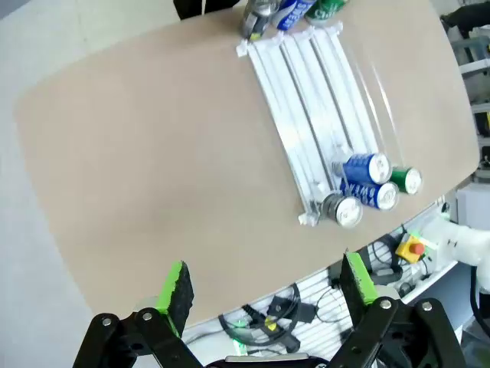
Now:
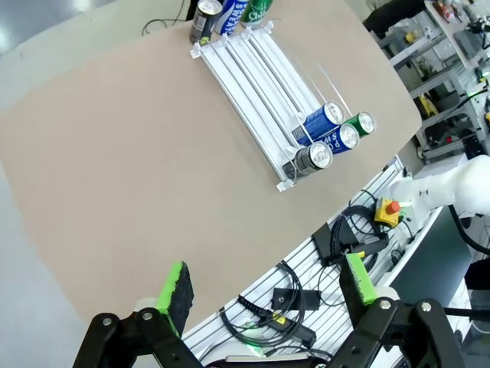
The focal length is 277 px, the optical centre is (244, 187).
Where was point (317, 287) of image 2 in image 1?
[316, 303]
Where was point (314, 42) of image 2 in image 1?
[387, 52]
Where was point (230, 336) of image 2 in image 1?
[221, 329]
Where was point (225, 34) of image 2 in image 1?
[281, 32]
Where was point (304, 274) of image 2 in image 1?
[307, 289]
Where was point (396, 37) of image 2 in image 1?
[480, 42]
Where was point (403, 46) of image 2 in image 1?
[484, 54]
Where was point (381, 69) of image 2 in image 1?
[454, 96]
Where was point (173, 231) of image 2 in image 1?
[183, 244]
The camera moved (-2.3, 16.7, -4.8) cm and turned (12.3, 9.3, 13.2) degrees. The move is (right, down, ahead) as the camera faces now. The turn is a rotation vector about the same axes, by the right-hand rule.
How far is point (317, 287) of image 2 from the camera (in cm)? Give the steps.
In image 1: (316, 303)
Lens distortion: too large to triangulate
Estimated depth ≈ 76.0 cm
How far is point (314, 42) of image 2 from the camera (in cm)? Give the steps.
In image 1: (387, 52)
Lens distortion: too large to triangulate
Estimated depth ≈ 73.0 cm
